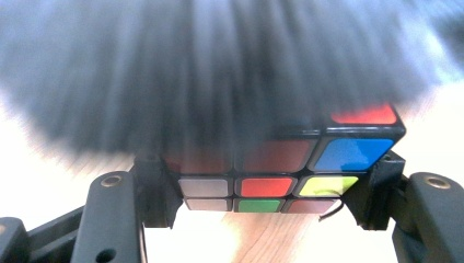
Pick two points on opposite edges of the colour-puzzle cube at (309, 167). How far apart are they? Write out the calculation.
Physical span ≈ 7.2 cm
Opposite edges: (184, 198), (391, 147)
Apparent span = sqrt((391 - 184)^2 + (198 - 147)^2) = 213 px
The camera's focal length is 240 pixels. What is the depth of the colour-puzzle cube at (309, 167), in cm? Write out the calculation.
Depth = focal length * physical span / apparent span = 240 * 7.2 / 213 = 8.1 cm
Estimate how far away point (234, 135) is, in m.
0.073
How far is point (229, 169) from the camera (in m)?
0.079
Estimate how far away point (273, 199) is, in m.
0.093
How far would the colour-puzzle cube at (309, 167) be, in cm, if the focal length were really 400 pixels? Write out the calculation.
Depth = focal length * physical span / apparent span = 400 * 7.2 / 213 = 13.5 cm
